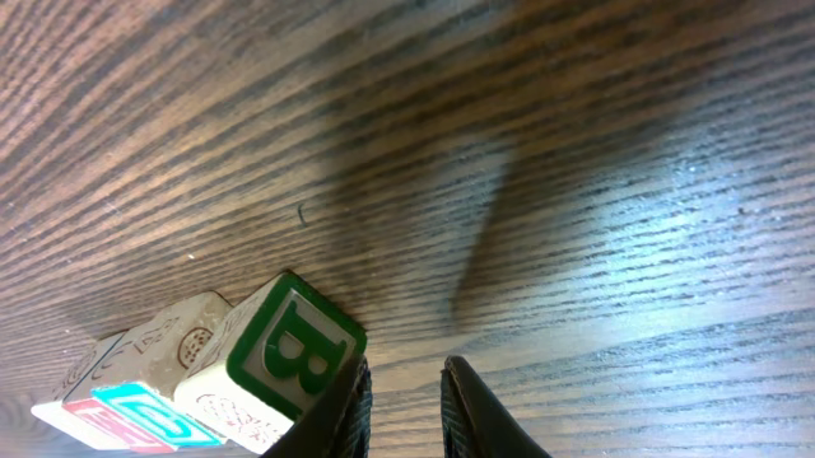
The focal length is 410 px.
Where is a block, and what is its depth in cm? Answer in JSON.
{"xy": [287, 339], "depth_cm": 9.8}
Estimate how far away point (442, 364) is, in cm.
11.2
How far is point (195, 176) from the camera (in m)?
0.09
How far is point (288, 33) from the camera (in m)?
0.07
